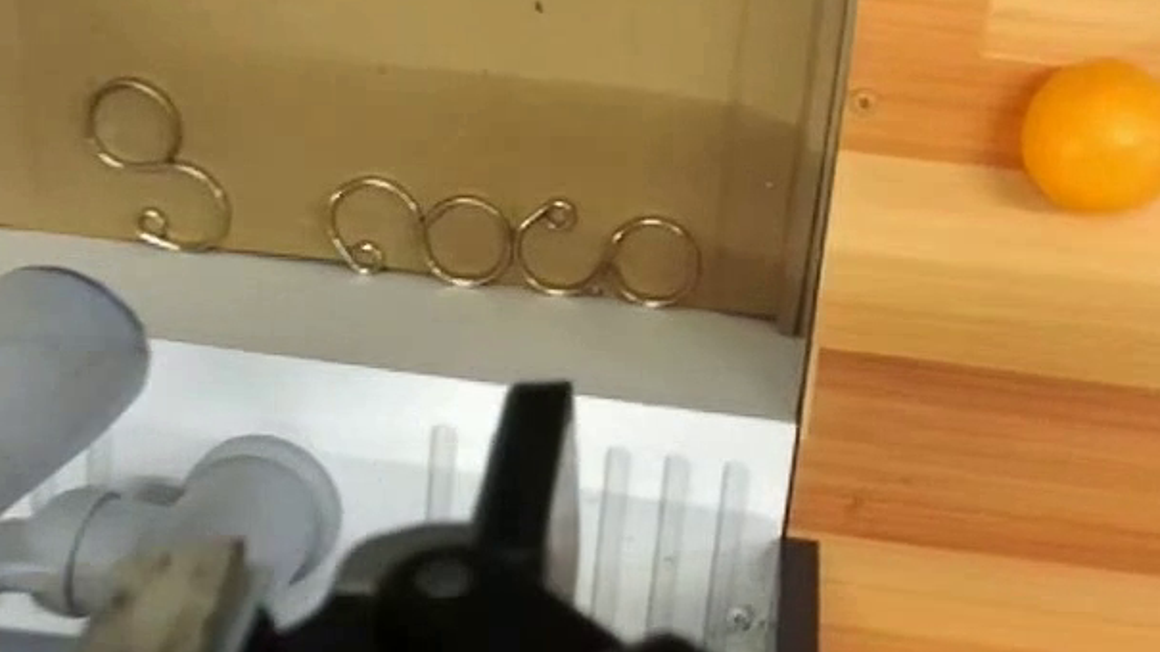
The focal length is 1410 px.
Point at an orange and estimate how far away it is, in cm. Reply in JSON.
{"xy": [1101, 139], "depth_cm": 41.1}
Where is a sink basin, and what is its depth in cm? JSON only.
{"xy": [371, 4], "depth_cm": 50.5}
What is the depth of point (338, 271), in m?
0.533
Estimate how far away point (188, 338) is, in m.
0.469
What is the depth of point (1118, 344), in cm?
44.7
